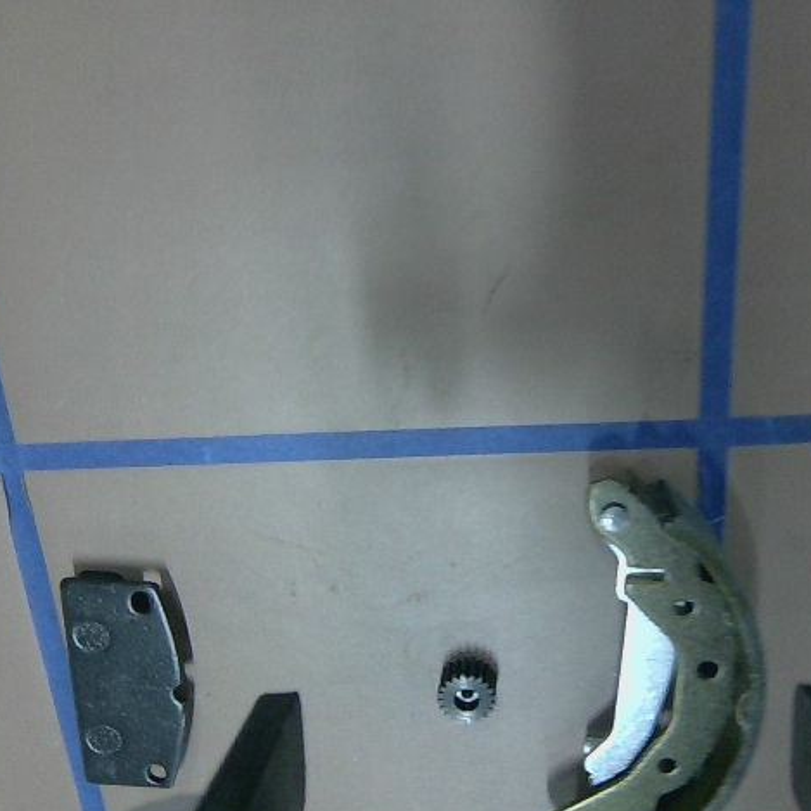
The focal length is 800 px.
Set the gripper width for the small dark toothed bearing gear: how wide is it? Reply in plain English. Roughly 0.020 m.
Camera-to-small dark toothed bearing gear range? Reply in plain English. It's roughly 0.291 m from the lens.
